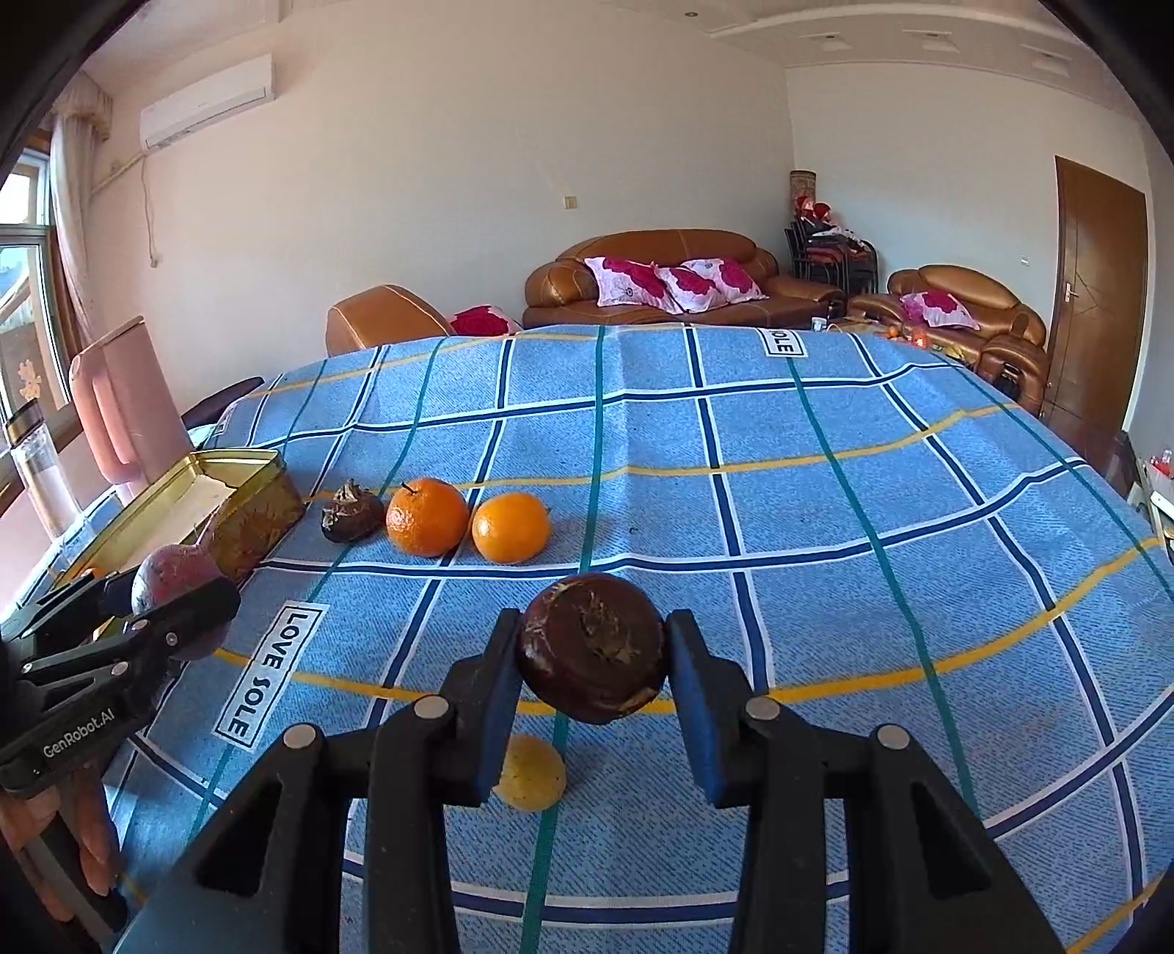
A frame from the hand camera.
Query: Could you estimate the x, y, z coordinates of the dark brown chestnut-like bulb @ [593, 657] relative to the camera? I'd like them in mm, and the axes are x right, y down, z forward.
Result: (0, 35, 100)
